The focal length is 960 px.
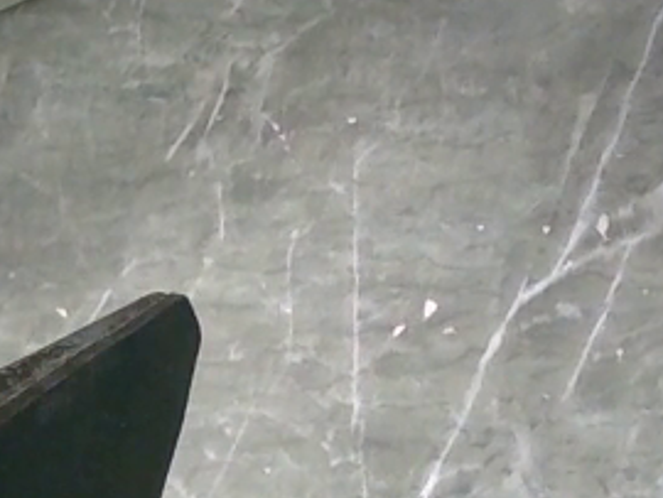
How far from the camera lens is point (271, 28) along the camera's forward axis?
0.35 metres

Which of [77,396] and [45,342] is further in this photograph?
[45,342]

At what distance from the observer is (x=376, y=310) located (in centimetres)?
33.7

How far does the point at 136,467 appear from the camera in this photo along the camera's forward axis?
0.473ft

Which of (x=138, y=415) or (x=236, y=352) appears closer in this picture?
(x=138, y=415)

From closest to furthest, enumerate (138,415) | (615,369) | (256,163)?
(138,415) < (615,369) < (256,163)

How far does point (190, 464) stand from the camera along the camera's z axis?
1.117 feet

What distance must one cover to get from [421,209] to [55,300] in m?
0.13

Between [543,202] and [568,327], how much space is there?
1.76 inches

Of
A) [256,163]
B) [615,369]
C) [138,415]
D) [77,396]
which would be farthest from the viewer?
[256,163]

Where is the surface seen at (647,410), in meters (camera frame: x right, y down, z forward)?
(0.109, 0.056, 0.323)

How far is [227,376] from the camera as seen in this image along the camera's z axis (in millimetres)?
342

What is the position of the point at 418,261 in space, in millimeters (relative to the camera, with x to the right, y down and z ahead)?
(31, 4, 336)

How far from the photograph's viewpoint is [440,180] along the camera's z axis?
33.8 cm

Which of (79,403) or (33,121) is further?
(33,121)

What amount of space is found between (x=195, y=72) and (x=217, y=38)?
0.58 inches

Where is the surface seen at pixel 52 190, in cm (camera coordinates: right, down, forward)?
(-9.6, -2.1, 35.4)

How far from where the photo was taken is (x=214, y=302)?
1.129 feet

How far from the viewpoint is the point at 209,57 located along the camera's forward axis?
351 mm

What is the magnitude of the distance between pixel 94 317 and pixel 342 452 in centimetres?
9.7

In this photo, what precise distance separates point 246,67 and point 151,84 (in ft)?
0.11

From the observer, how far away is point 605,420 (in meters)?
0.32

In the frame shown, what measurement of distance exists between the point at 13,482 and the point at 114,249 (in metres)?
0.25
